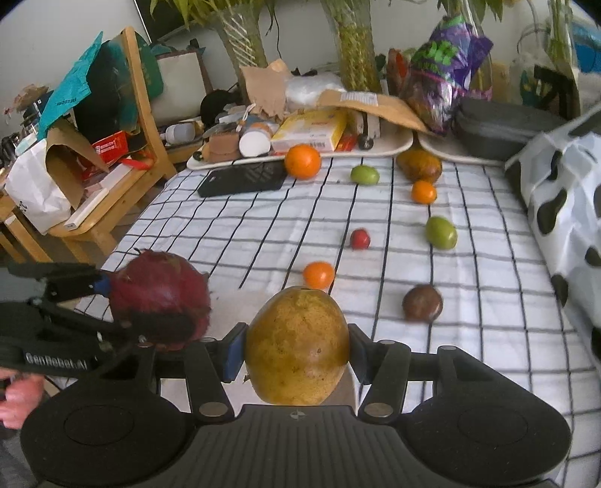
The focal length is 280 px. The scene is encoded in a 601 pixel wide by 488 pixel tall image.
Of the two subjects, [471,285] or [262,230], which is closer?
[471,285]

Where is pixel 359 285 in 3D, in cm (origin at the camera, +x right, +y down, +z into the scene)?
(5.7, 2.2, 25.5)

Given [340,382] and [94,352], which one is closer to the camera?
[94,352]

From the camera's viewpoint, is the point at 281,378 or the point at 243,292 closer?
the point at 281,378

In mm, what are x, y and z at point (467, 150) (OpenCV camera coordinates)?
(245, -160, 329)

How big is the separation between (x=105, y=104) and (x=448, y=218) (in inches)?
42.67

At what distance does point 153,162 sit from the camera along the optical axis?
2.608 feet

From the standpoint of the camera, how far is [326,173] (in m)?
0.392

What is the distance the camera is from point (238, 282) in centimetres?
29.4

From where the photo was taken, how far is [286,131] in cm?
44.8

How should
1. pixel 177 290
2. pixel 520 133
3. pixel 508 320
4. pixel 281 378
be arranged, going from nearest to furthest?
pixel 281 378
pixel 177 290
pixel 508 320
pixel 520 133

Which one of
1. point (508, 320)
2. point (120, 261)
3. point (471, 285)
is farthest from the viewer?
point (120, 261)

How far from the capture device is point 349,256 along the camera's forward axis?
0.282 meters

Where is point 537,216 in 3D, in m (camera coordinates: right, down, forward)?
(0.260, -0.048, 0.219)

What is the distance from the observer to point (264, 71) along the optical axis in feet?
1.473

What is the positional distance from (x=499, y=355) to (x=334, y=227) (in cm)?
21.6

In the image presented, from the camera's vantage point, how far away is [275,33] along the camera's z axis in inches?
31.70

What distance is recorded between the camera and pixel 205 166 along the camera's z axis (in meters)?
0.480

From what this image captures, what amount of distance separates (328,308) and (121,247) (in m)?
0.418

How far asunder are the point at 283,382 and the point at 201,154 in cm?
53.1

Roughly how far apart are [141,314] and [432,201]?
309mm

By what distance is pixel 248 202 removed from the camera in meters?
0.389

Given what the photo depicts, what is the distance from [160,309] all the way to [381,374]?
13.9 cm
